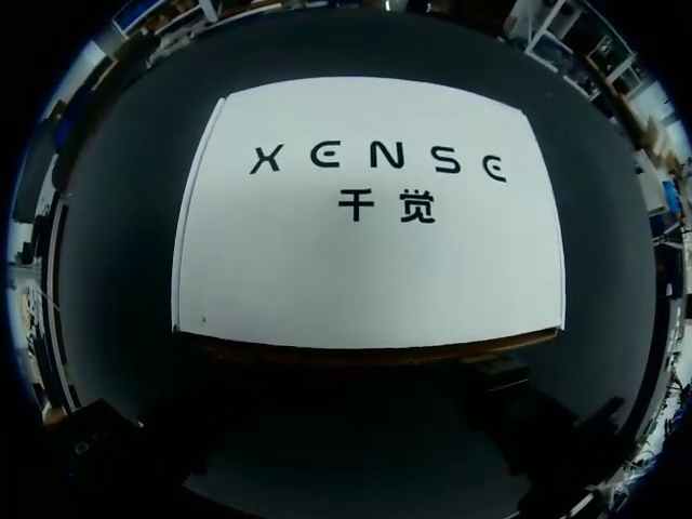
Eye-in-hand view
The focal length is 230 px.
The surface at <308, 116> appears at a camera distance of 10.3cm.
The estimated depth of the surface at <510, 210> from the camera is 9.5cm.
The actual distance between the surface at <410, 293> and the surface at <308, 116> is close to 10.6cm.
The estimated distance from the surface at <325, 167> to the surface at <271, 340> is 8.0cm.
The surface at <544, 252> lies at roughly 9.2cm from the camera.
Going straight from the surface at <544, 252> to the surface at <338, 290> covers 11.0cm.
